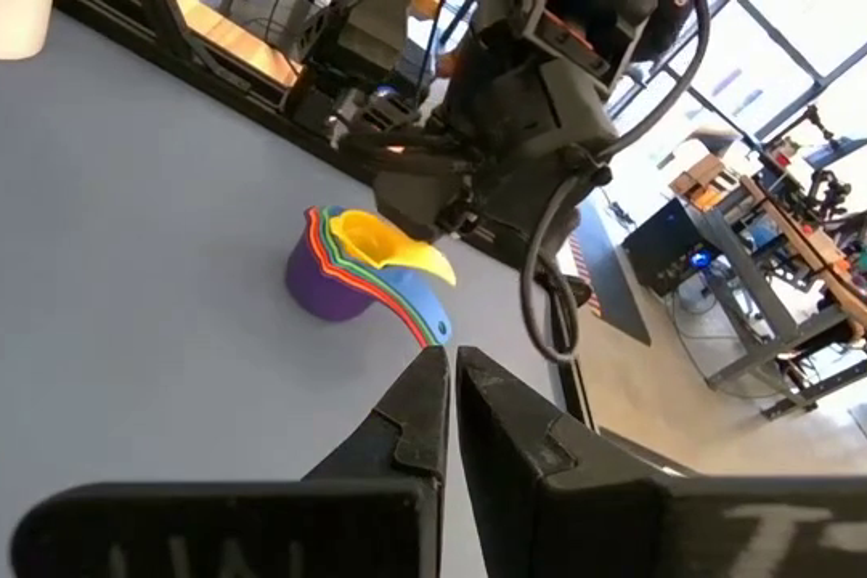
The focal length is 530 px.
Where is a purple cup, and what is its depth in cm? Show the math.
Location: (321, 294)
Edges: (290, 256), (352, 317)
Size in pixels = √((352 − 290)² + (317 − 256)²) = 87 px
Real size ≈ 7.0 cm
Depth = focal length × real size / size in pixels = 530 × 7.0 / 87 = 42.6 cm
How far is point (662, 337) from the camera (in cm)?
304.3
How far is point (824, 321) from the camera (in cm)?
270.1
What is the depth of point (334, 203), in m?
0.543
